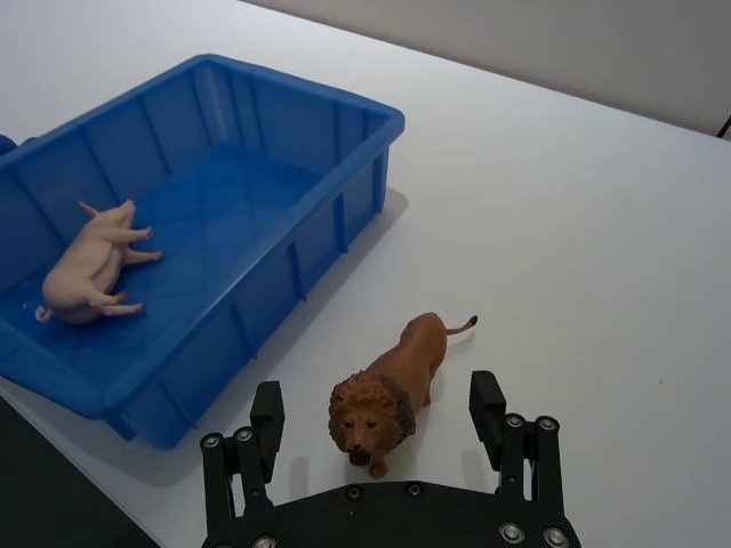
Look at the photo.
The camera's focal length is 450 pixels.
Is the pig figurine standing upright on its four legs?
No, it's lying on its side.
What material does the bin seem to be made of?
It looks like plastic.
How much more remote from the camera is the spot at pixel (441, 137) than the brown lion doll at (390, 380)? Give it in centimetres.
22.9 cm
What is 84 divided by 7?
It's 12.
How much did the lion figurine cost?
Can't tell from the photo.
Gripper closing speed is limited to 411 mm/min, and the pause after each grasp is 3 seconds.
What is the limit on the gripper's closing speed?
The gripper's closing speed is limited to 411 mm/min.
